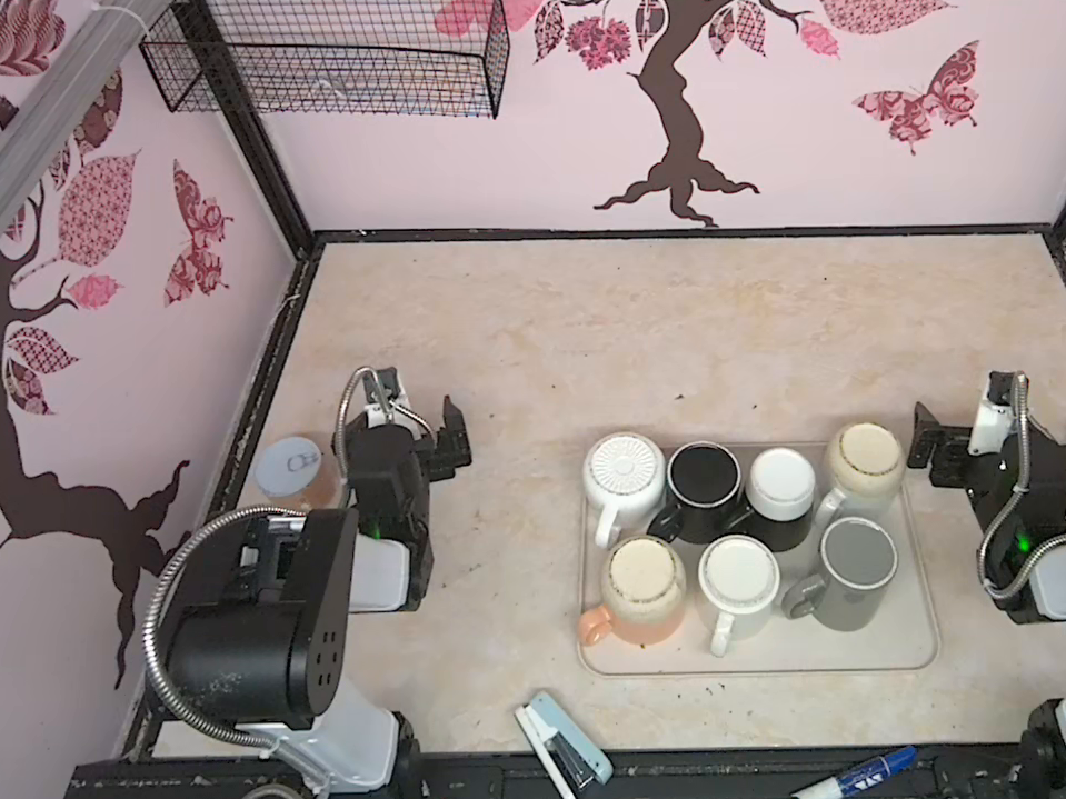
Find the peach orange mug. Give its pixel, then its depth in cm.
(645, 577), 80.1 cm
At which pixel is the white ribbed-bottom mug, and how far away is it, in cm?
(625, 475), 87.9 cm
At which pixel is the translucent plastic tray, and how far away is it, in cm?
(902, 635), 85.5 cm
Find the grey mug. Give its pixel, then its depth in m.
(859, 558), 0.792 m
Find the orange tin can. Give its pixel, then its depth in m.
(301, 471), 0.918 m
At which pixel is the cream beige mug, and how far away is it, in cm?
(864, 459), 88.9 cm
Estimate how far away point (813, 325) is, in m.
1.127
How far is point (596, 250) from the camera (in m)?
1.229
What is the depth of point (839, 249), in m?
1.227
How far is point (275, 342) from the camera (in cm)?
117.1
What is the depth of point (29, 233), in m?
0.735
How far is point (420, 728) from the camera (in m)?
0.797
